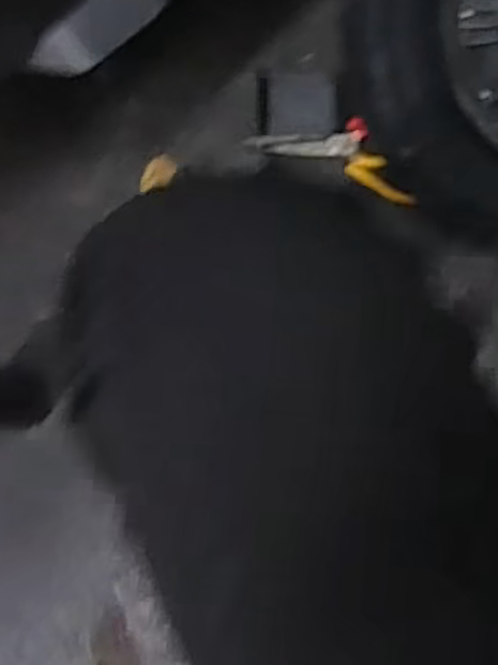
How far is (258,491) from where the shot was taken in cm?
35.0

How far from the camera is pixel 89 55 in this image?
60.9 cm

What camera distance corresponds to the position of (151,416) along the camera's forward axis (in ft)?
1.104

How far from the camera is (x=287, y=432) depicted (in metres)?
0.352

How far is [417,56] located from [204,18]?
9.57 inches

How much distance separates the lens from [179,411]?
1.119 ft

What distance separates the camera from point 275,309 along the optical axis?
1.138ft

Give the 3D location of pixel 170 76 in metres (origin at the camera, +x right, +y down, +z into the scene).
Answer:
(-0.072, -0.246, 0.814)

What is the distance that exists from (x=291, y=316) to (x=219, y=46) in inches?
21.50

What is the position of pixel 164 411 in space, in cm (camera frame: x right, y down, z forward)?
(-3.1, 3.0, 33.9)

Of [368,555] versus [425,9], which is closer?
[368,555]

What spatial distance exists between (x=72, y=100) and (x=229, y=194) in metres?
0.497

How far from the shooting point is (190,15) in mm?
791

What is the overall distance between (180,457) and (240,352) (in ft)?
0.155

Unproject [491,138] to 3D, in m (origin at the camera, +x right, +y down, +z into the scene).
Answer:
(0.206, -0.166, 0.687)

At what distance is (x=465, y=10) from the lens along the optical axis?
0.648 meters

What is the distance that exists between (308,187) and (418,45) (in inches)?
14.46

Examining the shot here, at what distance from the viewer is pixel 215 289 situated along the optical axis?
0.338 m

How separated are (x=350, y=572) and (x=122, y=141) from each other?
1.853ft
